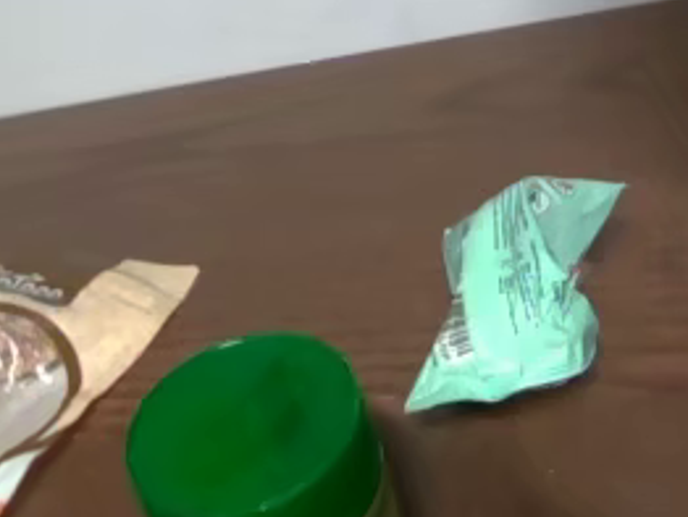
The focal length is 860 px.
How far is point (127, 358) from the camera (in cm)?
39.2
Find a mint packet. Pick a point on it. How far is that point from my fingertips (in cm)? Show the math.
Where the fingertips would meet: pixel (306, 503), depth ≈ 9.5 cm
Mint packet: pixel (516, 334), depth ≈ 29.3 cm
Forward = object depth − fingertip depth = 29.3 − 9.5 = 19.8 cm
Right of the fingertips ≈ 7.0 cm
Down from the fingertips ≈ 1.2 cm
Distance = √(forward² + right² + down²) = √(19.8² + 7.0² + 1.2²) = 21.0 cm
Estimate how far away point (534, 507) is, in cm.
27.8
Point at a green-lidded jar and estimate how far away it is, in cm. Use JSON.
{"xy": [261, 473], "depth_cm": 21.3}
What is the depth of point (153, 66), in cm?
65.7
